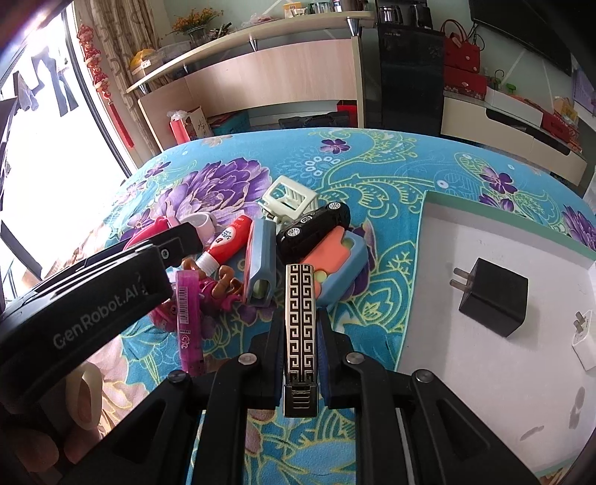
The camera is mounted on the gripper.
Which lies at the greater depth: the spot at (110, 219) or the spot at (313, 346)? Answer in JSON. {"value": "spot at (110, 219)"}
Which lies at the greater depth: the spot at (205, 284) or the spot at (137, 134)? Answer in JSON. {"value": "spot at (137, 134)"}
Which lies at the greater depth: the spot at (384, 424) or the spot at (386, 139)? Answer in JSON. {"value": "spot at (386, 139)"}
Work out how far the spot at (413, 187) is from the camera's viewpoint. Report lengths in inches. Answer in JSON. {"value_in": 9.0}
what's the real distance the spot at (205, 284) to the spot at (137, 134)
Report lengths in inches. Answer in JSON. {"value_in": 60.5}
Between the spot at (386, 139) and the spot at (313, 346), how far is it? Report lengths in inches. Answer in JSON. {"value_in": 12.4}
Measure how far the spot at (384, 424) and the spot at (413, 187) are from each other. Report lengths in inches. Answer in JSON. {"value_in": 9.6}
